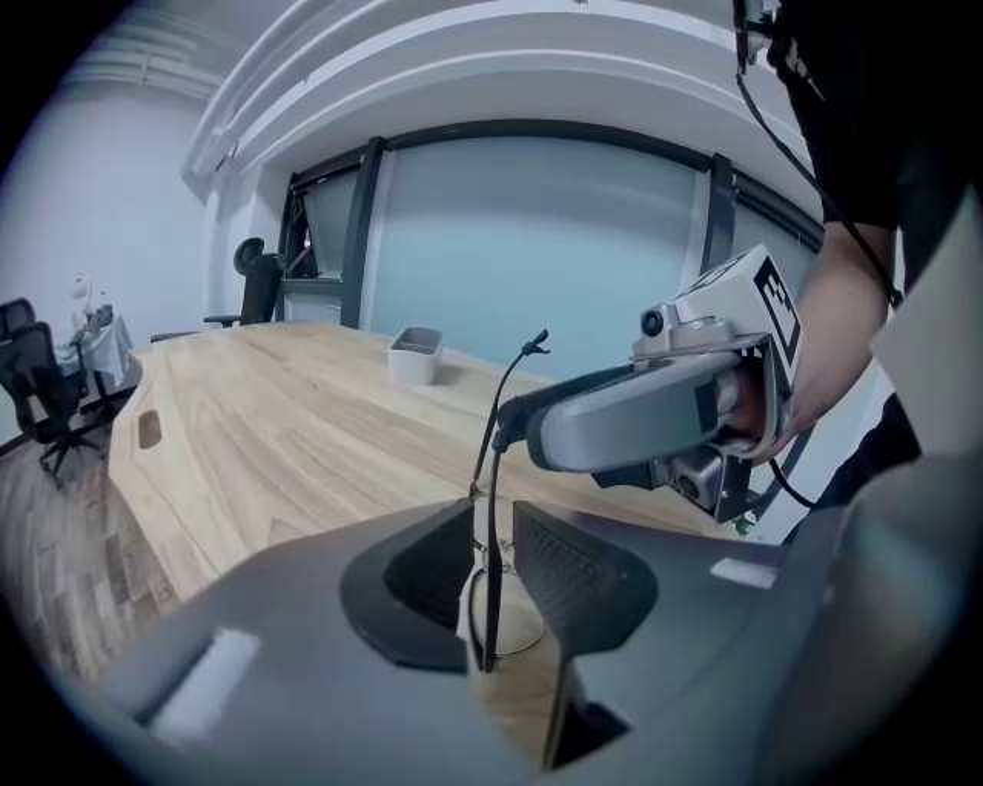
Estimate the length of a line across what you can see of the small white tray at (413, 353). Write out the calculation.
Actual size ~ 9.9 cm
Edges: (387, 357), (440, 357)
Size in the image = 440 - 387 = 53 px
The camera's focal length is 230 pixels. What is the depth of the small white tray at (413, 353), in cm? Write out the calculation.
Depth = focal length * actual size / size in the image = 230 * 9.9 / 53 = 43.0 cm
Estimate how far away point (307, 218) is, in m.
1.35
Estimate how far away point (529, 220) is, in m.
0.89
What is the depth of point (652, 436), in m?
0.08
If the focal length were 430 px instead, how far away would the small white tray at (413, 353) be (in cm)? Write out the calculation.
Depth = focal length * actual size / size in the image = 430 * 9.9 / 53 = 80.3 cm
